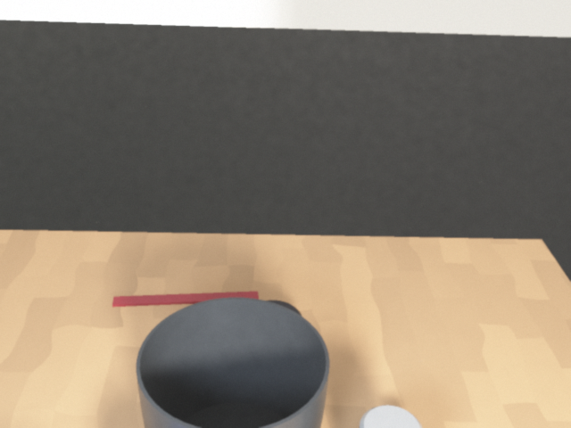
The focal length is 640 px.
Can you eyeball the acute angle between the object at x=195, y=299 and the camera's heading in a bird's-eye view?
82°
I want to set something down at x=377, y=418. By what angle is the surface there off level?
0°
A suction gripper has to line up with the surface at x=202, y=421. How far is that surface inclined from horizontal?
0°
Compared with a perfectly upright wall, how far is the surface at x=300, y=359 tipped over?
3°
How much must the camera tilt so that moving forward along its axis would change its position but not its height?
31°
